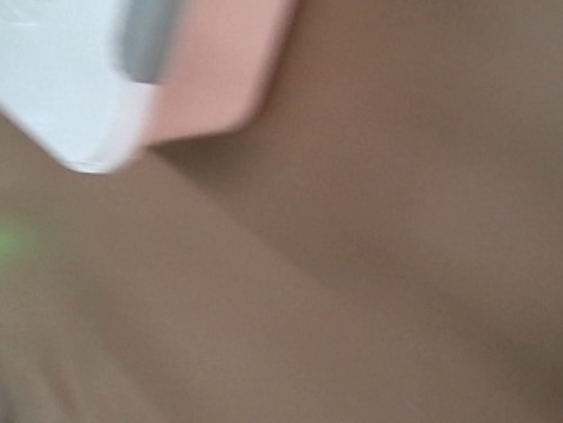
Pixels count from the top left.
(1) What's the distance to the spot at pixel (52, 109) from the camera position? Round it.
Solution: Approx. 46 cm.
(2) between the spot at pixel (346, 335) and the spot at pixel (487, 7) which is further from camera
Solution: The spot at pixel (346, 335).
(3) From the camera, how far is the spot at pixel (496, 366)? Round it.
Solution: Approx. 44 cm.
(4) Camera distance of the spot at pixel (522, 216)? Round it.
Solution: Approx. 41 cm.
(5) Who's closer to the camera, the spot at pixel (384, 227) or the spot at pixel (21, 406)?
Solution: The spot at pixel (384, 227).
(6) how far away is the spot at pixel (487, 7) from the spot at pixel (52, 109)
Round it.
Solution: Approx. 30 cm.
